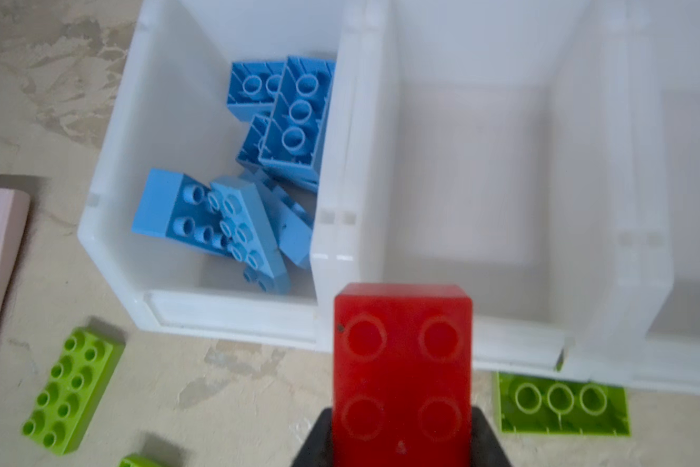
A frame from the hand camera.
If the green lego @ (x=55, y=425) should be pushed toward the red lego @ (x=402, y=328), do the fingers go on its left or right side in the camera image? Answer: left
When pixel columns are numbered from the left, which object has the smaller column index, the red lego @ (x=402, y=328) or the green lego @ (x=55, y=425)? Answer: the green lego
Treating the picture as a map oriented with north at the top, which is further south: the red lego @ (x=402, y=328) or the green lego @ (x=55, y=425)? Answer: the green lego
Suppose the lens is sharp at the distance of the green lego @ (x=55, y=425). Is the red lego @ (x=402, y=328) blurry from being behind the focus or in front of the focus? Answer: in front of the focus
